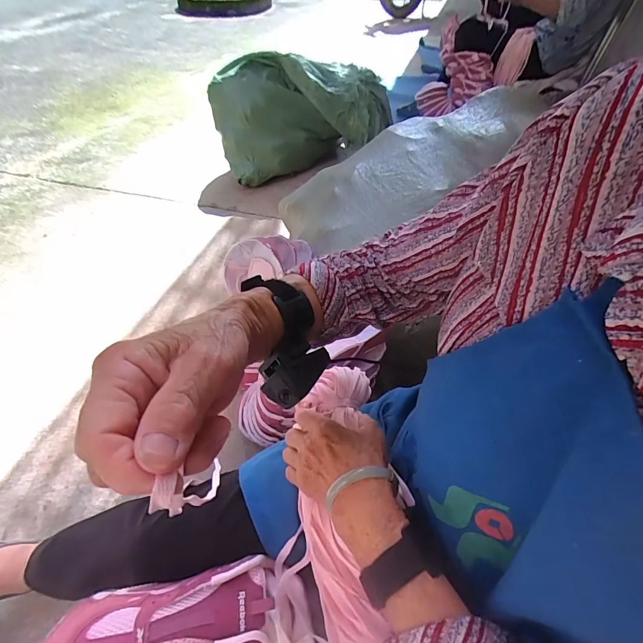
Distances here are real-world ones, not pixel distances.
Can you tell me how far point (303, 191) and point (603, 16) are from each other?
1.412 metres

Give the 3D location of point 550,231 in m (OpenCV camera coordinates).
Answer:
(0.138, -0.055, 0.218)

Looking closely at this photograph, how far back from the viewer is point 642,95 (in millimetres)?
189

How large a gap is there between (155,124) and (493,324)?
2.412m

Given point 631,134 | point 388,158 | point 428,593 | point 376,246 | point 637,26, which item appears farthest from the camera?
point 637,26

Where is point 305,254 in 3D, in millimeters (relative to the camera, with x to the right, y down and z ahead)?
(-36, -152, 818)

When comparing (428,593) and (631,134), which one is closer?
(631,134)

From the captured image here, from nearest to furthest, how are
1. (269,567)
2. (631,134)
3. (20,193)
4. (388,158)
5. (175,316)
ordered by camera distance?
(631,134) → (269,567) → (388,158) → (175,316) → (20,193)

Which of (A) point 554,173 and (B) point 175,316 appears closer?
(A) point 554,173

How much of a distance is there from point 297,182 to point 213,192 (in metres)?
0.375

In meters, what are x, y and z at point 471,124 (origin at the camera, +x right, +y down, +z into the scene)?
(0.370, -0.486, 0.888)

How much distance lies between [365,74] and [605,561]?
5.860ft

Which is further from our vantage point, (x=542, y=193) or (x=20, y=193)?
(x=20, y=193)

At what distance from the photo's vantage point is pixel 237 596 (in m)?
0.346

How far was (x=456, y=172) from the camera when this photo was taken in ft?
2.666

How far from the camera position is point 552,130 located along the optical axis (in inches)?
8.65

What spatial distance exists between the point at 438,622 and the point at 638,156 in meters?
0.297

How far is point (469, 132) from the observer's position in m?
0.861

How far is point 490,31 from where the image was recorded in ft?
5.279

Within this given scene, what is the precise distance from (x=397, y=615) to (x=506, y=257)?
25.4cm

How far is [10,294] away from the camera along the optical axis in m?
1.149

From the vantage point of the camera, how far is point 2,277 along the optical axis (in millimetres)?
1175

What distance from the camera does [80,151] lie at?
5.932ft
